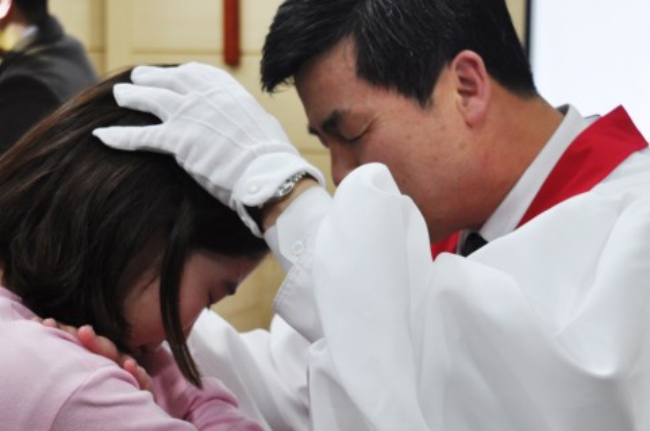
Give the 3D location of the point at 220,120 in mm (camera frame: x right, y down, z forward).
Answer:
(-93, -85, 1174)

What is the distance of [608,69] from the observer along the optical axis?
10.2 feet

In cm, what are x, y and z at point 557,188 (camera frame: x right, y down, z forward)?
(24, -3, 134)

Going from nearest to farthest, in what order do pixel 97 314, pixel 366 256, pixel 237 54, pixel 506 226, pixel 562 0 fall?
pixel 366 256 → pixel 97 314 → pixel 506 226 → pixel 562 0 → pixel 237 54

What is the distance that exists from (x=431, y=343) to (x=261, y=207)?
0.77 feet

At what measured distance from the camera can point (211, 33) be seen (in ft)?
15.7

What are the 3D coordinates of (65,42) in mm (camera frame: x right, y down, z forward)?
(-544, -363, 2750)

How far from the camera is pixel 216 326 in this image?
1.56m

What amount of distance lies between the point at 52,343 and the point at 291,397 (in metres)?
0.49

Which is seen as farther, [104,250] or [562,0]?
[562,0]

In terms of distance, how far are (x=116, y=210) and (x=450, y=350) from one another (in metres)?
0.34

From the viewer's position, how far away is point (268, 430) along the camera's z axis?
153 centimetres

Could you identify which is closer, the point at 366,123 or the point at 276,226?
the point at 276,226

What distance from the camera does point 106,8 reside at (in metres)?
4.92

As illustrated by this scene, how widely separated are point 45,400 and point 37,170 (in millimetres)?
231

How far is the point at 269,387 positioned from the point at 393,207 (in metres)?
0.57

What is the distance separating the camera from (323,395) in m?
1.00

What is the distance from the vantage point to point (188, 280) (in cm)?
121

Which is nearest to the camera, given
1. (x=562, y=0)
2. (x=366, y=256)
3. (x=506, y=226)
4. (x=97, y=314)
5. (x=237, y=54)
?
(x=366, y=256)

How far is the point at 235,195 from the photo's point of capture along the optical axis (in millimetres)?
1145

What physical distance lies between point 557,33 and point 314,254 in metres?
2.46

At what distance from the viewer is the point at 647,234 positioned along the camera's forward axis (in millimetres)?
1043

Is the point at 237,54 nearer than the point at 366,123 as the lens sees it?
No
